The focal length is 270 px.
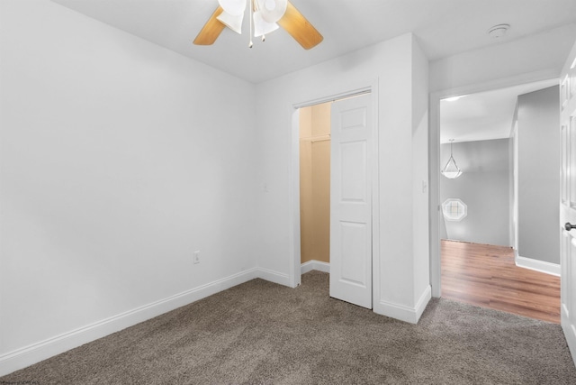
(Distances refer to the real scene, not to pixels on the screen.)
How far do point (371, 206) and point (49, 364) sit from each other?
106 inches

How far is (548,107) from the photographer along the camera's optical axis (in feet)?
12.5

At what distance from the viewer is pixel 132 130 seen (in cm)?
234

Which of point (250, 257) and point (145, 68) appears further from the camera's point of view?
point (250, 257)

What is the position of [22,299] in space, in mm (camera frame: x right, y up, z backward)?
(-1738, -700, -1789)

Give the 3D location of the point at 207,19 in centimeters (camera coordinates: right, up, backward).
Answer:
(-63, 135, -214)

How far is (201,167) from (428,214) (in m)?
2.41

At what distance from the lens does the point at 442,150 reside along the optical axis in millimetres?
8562

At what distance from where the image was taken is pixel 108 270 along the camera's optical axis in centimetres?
219

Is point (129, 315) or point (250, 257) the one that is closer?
point (129, 315)

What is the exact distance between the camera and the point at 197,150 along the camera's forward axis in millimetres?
2830

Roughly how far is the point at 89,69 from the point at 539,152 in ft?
17.7

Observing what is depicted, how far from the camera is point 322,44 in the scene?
2500 mm

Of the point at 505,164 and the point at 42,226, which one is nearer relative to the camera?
the point at 42,226

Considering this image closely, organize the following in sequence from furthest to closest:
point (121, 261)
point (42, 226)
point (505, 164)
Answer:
point (505, 164) → point (121, 261) → point (42, 226)

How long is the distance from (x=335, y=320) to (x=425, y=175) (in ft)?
5.28

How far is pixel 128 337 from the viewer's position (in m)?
2.13

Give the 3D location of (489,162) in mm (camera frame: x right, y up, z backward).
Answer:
(5614, 829, -7641)

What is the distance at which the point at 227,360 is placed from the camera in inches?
72.7

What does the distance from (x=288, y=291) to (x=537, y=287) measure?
2912 millimetres

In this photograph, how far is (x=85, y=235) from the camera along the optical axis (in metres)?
2.07

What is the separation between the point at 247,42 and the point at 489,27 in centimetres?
201

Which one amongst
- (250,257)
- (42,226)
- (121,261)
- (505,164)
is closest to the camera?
(42,226)
